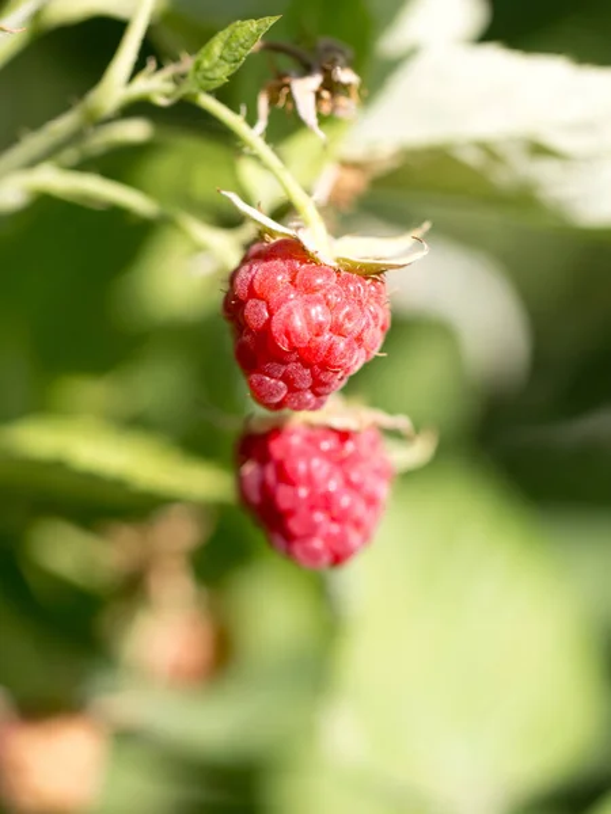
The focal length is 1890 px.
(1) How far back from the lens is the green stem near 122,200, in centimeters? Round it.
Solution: About 22 cm
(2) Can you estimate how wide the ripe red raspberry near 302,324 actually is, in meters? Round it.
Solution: About 0.02 m
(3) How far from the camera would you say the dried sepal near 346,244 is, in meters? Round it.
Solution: About 0.21 m
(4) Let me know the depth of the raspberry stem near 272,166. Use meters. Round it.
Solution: About 0.20 m
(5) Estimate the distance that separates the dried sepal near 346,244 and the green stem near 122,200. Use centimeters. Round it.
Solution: About 3 cm
